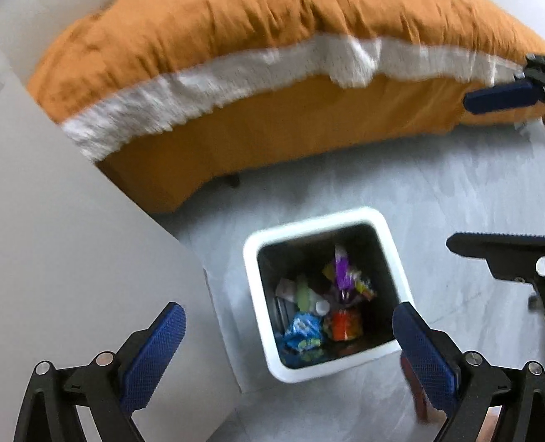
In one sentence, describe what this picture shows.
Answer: A white-rimmed bin holding a few colourful wrappers stands on a grey floor, with orange-brown fabric with a pale band behind it and dark gripper parts at the edges of the view.
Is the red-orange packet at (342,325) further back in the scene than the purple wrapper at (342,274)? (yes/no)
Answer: Yes
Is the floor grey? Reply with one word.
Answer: Yes
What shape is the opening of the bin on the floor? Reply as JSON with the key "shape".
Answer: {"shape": "rounded square"}
